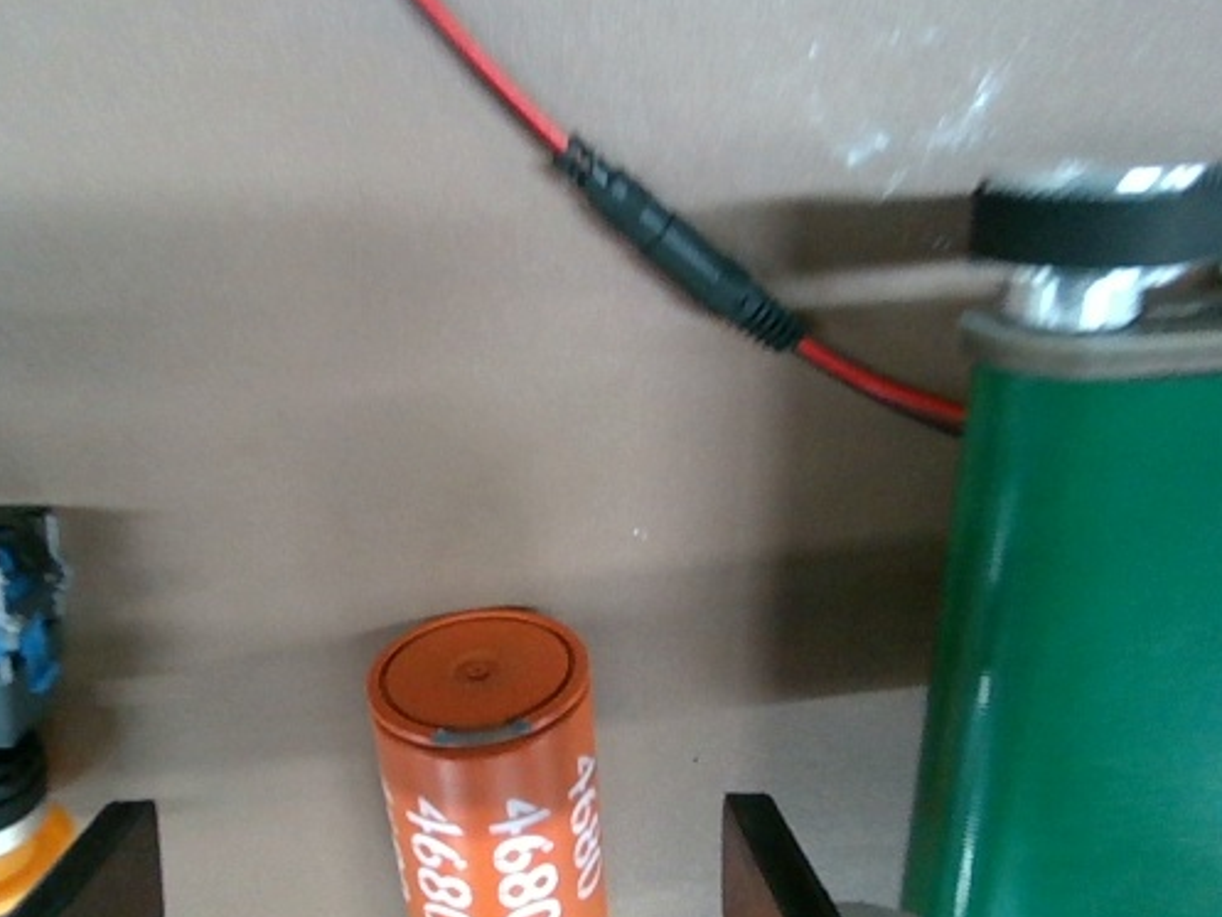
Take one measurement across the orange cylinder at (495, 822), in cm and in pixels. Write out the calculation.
Physical span: about 4.2 cm
Endpoints: (392, 831), (598, 815)
Span in the image = sqrt((598 - 392)^2 + (831 - 815)^2) = 207 px
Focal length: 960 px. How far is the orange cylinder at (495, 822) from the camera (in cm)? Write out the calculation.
Distance = focal length * physical span / span in the image = 960 * 4.2 / 207 = 19.5 cm
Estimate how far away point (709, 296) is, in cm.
18.7
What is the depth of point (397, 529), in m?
0.203
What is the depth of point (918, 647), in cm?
22.6
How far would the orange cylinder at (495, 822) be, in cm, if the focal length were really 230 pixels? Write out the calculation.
Distance = focal length * physical span / span in the image = 230 * 4.2 / 207 = 4.7 cm
